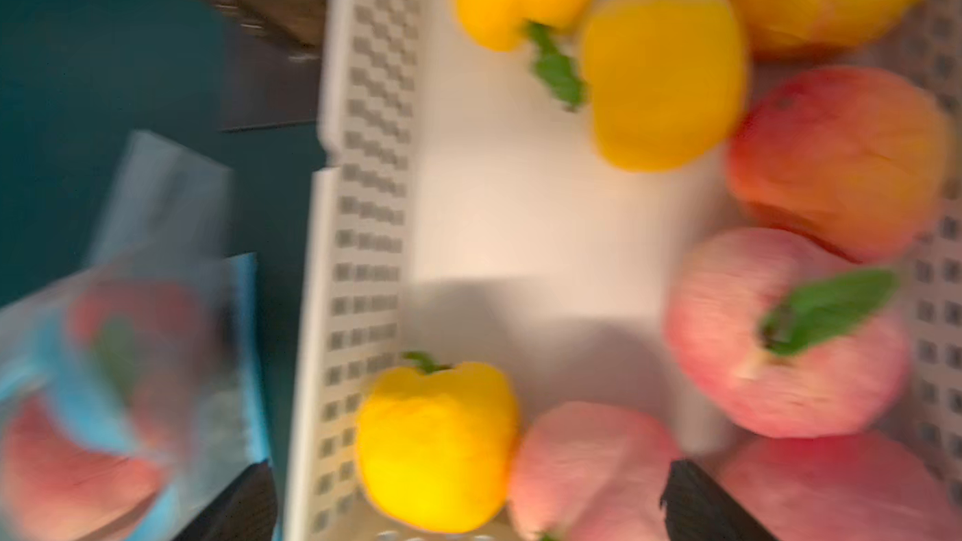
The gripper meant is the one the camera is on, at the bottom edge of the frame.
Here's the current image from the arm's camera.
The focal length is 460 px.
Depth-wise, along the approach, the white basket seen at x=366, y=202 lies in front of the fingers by 15.2 centimeters.
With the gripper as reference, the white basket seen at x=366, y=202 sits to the left.
